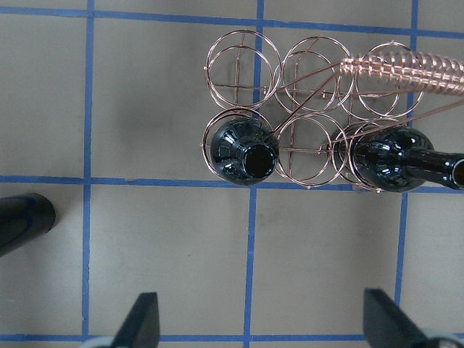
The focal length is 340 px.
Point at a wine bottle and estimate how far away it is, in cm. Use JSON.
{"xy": [258, 152], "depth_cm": 24.4}
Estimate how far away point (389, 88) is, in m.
0.507
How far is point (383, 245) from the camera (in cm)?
52.0
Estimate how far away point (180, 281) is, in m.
0.504
